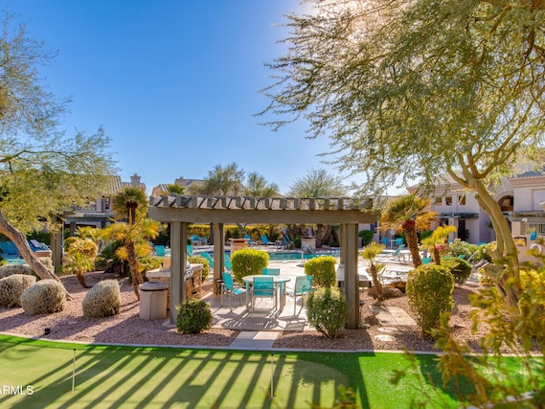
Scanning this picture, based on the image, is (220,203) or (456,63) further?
(220,203)

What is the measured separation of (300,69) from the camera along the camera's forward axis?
7.61m

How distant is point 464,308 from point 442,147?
23.3 feet

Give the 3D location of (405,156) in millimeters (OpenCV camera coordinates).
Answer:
(2216, -797, 6395)

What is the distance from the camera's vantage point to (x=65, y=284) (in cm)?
1510

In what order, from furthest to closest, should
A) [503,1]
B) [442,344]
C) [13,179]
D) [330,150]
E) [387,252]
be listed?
[387,252], [13,179], [330,150], [503,1], [442,344]

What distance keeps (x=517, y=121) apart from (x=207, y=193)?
118 ft

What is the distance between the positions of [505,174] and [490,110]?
159 inches

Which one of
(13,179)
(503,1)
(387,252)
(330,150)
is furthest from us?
(387,252)

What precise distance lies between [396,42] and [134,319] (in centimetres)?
861

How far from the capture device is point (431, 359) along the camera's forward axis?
680 centimetres

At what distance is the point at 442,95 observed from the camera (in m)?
6.06

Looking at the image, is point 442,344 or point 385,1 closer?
point 442,344

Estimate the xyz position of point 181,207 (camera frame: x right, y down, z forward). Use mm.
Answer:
(-2134, 67, 8992)

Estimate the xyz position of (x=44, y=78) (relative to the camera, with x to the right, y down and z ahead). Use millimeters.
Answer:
(-7723, -4284, 12971)

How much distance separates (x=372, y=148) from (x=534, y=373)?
440cm

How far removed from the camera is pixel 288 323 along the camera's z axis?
936 cm

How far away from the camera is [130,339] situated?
807 cm

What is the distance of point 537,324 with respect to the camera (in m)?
2.01

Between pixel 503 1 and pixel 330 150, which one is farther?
pixel 330 150

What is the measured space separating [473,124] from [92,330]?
28.8 feet

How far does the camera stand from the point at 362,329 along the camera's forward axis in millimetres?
8930

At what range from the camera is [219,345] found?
7.71m
